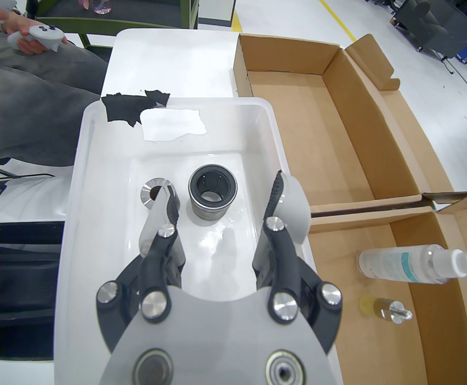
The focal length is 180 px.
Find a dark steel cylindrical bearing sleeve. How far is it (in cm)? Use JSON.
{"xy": [213, 191], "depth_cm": 24.0}
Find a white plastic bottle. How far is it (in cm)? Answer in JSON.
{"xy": [402, 262], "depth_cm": 17.7}
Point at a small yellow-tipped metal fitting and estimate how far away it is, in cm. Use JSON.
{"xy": [386, 310], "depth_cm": 18.1}
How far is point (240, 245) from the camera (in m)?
0.23
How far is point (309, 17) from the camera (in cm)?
183.2
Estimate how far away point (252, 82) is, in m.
0.35
